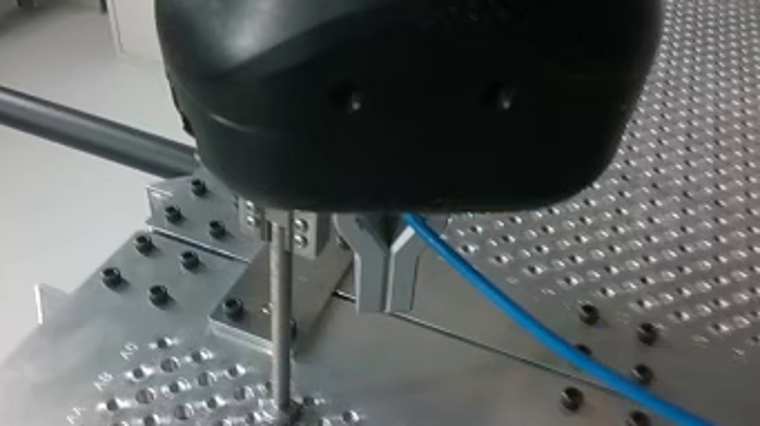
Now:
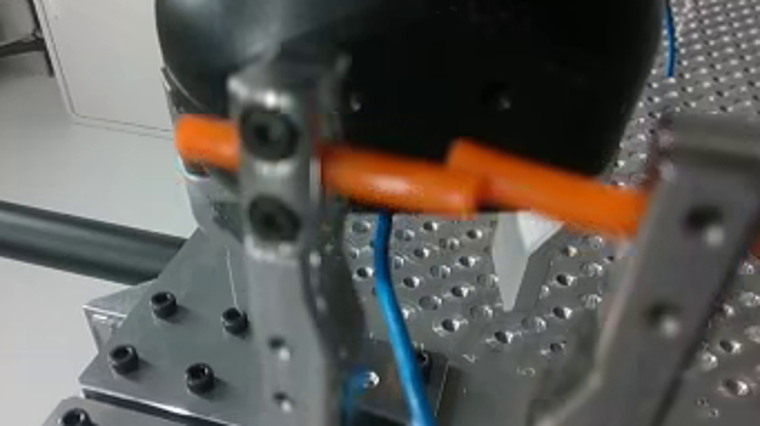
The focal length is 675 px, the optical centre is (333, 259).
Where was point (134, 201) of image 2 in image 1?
hidden
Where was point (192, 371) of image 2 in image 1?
[212, 224]
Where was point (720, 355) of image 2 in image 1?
[533, 252]
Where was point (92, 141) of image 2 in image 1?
[136, 78]
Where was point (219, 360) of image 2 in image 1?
[228, 221]
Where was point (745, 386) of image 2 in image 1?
[540, 269]
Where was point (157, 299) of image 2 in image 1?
[194, 183]
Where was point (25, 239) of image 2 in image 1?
[105, 143]
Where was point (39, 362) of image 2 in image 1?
[76, 267]
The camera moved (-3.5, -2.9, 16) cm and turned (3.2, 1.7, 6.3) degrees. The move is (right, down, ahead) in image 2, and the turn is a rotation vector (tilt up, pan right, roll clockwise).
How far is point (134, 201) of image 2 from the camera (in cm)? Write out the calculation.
Match in image 1: hidden, so can't triangulate
Depth by eye: about 152.2 cm
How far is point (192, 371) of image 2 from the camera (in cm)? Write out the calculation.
Match in image 1: (212, 224)
Lens distortion: small
Corrected for the turn = (212, 224) rotated by (-3.2, -1.7, -6.3) degrees = (190, 276)
Shift in y = 276 - 371 = -95 px
Pixels from centre = 276 - 259 = 17 px
Depth = (focal length * move down - pixels from centre * move ahead) / shift = (675 * (-2.9) - 17 * 16) / (-95) = (-1957.5 - 272) / (-95) = -2229.5 / (-95) = 23.5 cm
